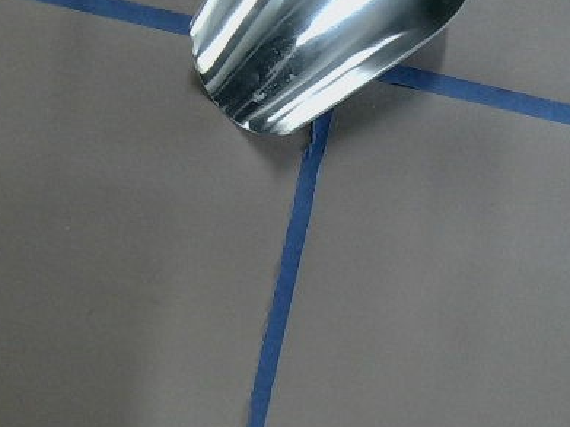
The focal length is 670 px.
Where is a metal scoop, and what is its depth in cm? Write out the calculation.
Location: (325, 16)
Opposite edges: (190, 28), (443, 28)
Size in pixels = 443 − 190 = 253 px
True size ≈ 11.9 cm
Depth = focal length × true size / size in pixels = 670 × 11.9 / 253 = 31.5 cm
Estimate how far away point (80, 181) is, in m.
0.337
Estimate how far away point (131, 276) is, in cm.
34.2
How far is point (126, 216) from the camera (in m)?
0.340
